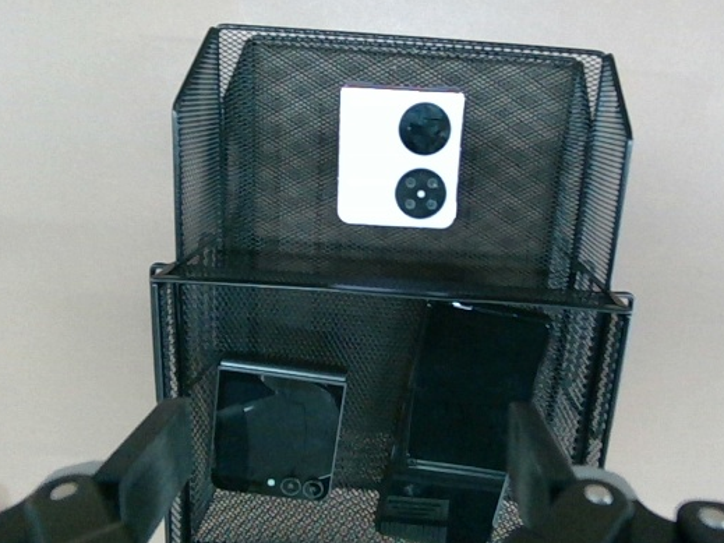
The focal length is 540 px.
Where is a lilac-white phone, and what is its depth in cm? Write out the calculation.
Position in the image: (402, 157)
Endpoints: (396, 226), (403, 89)
Span in pixels = sqrt((403 - 396)^2 + (226 - 89)^2) = 137 px
Physical span: about 8.4 cm
Distance = focal length * physical span / span in pixels = 540 * 8.4 / 137 = 33.1 cm
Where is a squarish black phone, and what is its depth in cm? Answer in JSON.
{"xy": [279, 429], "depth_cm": 30.7}
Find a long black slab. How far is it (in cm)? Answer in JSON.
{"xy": [477, 404], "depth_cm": 32.7}
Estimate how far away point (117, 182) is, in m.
0.423
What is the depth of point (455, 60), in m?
0.396
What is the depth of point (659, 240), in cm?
42.4
